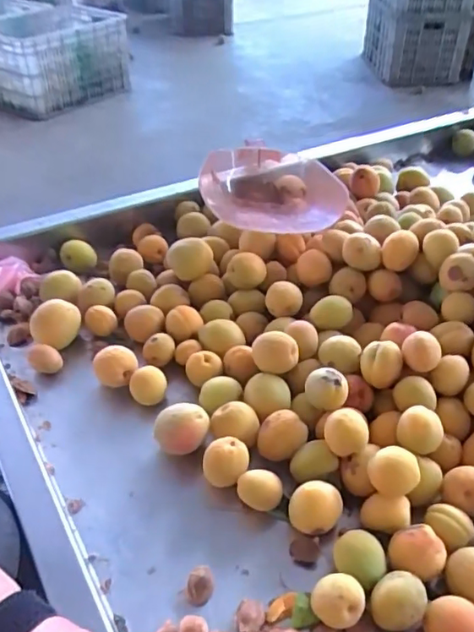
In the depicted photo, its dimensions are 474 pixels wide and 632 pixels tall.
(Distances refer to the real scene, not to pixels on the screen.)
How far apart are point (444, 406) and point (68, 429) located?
32.3 cm

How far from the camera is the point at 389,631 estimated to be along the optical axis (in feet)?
1.137

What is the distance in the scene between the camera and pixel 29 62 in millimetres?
2176

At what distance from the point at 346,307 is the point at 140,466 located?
0.238m

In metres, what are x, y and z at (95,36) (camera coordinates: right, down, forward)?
(-0.643, -1.264, 2.604)

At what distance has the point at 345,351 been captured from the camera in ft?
1.590

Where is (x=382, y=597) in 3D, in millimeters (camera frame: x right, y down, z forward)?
(92, 178, 342)

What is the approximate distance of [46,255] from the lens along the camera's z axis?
2.197 feet

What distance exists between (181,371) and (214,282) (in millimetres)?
116

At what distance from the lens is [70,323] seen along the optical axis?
1.850ft

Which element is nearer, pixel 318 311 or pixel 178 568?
pixel 178 568

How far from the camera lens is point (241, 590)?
0.379m

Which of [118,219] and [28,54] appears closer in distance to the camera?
[118,219]

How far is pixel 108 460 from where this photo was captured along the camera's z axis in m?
0.458

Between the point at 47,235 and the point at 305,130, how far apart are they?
1.809 metres

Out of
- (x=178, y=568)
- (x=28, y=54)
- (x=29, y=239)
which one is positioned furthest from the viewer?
(x=28, y=54)

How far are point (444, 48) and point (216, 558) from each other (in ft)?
8.601

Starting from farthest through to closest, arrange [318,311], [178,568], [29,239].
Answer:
[29,239]
[318,311]
[178,568]

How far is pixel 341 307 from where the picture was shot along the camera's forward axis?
1.733ft

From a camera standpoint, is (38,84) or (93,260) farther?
(38,84)

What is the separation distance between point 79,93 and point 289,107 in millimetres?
895

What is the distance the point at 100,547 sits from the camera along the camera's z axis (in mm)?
400

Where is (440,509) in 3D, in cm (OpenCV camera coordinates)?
(14.6, 13.8, 38.9)
